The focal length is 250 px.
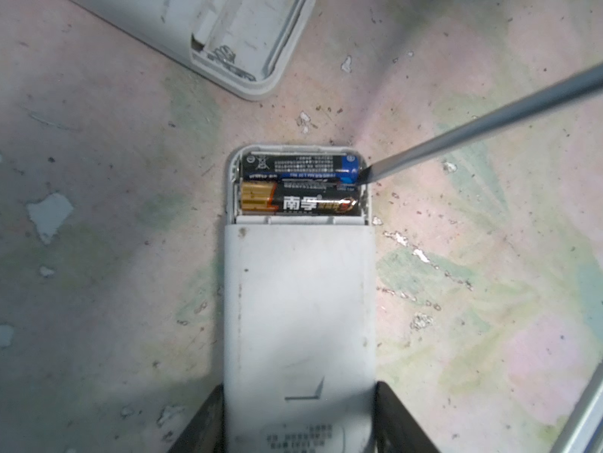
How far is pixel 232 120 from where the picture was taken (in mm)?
104

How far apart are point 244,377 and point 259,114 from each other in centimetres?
9.2

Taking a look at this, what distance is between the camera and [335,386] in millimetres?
79

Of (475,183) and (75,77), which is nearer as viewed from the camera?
(75,77)

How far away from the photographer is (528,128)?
130 millimetres

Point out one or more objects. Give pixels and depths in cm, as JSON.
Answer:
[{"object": "blue-capped battery", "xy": [300, 164], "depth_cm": 9.4}, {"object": "scuffed floral table", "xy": [64, 275], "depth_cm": 9.0}]

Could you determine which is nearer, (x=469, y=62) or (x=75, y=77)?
(x=75, y=77)

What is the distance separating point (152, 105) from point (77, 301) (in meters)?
0.073

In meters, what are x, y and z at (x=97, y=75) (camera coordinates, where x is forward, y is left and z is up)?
(0.097, 0.075, 0.051)

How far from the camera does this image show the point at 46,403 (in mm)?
84

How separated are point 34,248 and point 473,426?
0.631ft

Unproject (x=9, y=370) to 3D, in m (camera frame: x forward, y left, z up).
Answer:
(0.083, 0.102, -0.047)

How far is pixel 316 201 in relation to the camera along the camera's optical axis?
92mm

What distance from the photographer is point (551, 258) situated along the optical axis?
0.411 feet

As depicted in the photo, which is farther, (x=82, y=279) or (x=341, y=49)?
(x=341, y=49)

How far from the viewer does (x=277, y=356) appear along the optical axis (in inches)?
3.14

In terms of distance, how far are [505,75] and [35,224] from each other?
0.687ft

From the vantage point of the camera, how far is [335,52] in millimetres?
116
